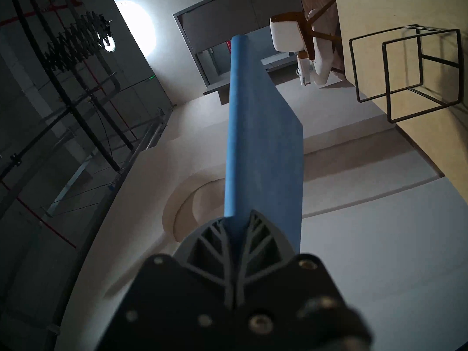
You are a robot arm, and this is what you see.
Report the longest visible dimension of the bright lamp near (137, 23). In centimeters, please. 95
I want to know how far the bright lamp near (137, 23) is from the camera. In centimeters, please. 343
